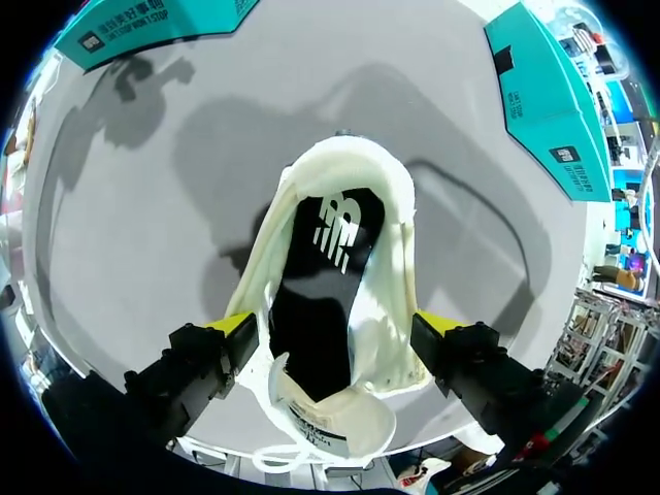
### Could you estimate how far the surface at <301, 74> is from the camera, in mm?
Approximately 176 millimetres

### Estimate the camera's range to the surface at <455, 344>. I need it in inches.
Approximately 2.5 inches

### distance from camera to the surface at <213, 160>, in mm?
Approximately 172 millimetres

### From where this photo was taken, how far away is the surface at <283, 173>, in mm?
Approximately 178 millimetres

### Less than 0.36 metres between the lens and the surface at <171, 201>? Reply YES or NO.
YES

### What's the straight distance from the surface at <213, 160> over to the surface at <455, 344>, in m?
Approximately 0.220 metres

